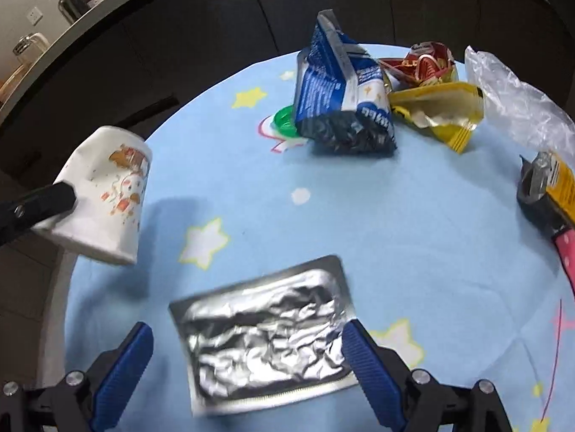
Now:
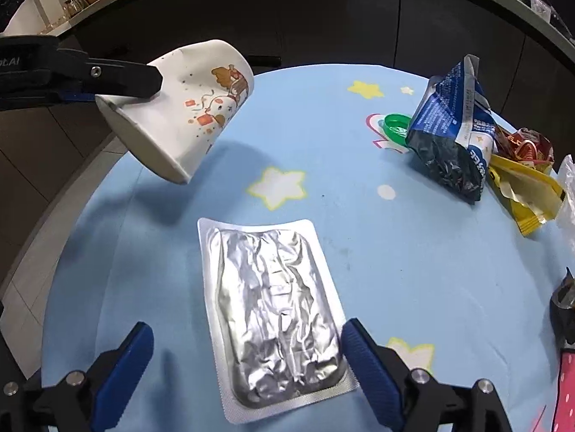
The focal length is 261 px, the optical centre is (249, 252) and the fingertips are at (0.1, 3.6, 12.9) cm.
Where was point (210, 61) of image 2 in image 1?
[103, 150]
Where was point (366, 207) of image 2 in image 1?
[287, 219]
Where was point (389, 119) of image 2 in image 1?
[278, 117]
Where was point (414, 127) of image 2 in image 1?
[298, 118]
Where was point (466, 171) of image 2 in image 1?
[372, 127]
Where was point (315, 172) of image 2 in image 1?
[230, 211]
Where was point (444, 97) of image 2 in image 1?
[319, 66]
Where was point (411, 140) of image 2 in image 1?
[302, 131]
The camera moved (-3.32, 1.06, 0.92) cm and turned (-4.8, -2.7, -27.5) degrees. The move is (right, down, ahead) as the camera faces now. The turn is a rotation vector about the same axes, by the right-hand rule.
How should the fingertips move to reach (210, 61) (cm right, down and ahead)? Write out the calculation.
Same point in image 1: (103, 150)
Lens distortion: too large to triangulate
Depth ~ 11.8 cm
Right of the camera ~ -2.2 cm
Down from the camera ~ -10.9 cm
Offset = (right, down, depth) - fingertips = (-2.2, -10.9, 11.8) - (0.1, 3.6, 12.9) = (-2.3, -14.5, -1.1) cm
Between the fingers? no
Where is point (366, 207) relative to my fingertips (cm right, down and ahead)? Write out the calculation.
Same point in image 1: (287, 219)
Lens distortion: too large to triangulate
Depth ~ 15.1 cm
Right of the camera ~ 7.4 cm
Down from the camera ~ -2.8 cm
Offset = (right, down, depth) - fingertips = (7.4, -2.8, 15.1) - (0.1, 3.6, 12.9) = (7.3, -6.4, 2.2) cm
Between the fingers? no
